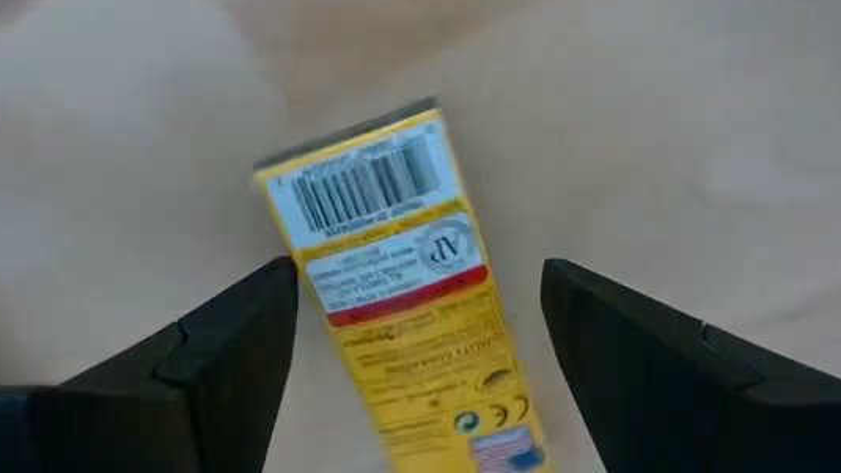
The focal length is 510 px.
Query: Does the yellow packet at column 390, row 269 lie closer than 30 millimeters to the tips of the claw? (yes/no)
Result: yes
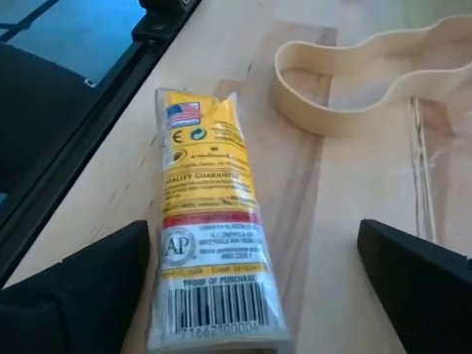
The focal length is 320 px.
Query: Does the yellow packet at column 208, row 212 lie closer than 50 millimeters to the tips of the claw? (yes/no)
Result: yes
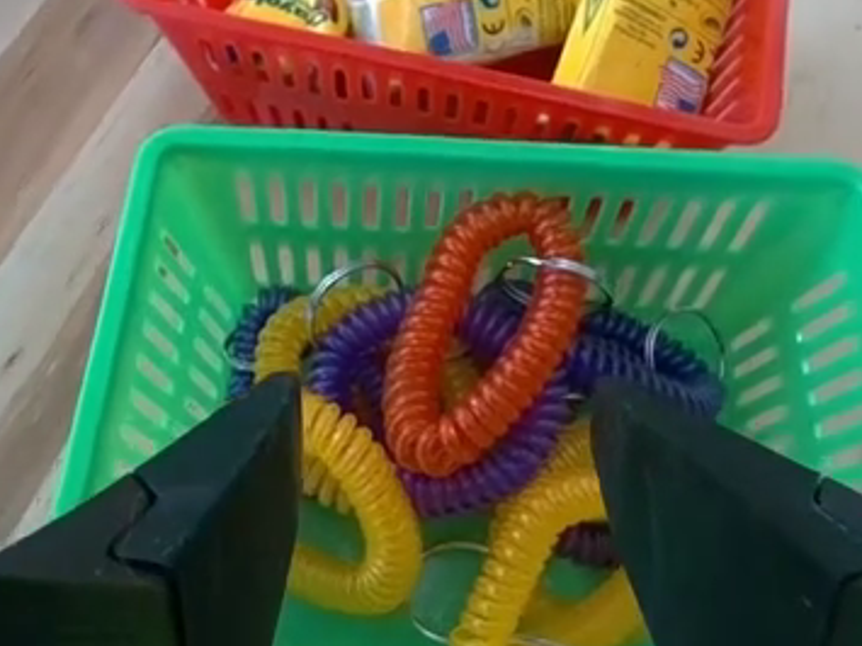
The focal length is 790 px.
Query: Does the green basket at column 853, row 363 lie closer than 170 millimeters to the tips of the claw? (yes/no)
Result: yes
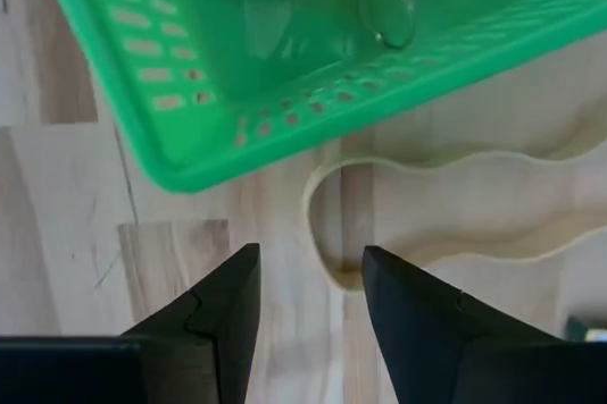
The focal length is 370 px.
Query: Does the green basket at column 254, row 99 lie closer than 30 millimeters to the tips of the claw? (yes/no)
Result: no
